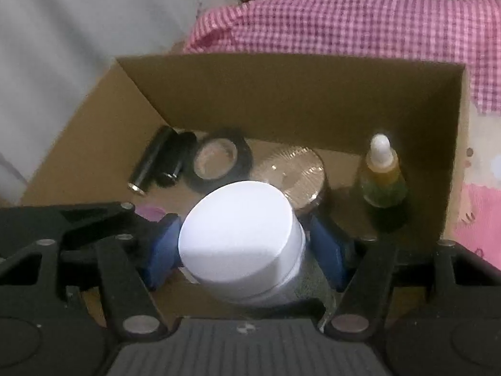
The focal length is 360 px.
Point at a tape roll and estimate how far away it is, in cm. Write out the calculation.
Position in the image: (221, 160)
Edges: (185, 172), (249, 148)
Apparent span = √((249 - 185)² + (172 - 148)²) = 68 px
True span ≈ 6.4 cm
Distance from the camera = focal length · true span / apparent span = 360 · 6.4 / 68 = 33.9 cm
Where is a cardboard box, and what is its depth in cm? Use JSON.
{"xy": [327, 104], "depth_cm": 24.6}
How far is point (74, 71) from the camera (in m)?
1.11
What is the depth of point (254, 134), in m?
0.32
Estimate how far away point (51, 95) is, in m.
1.05
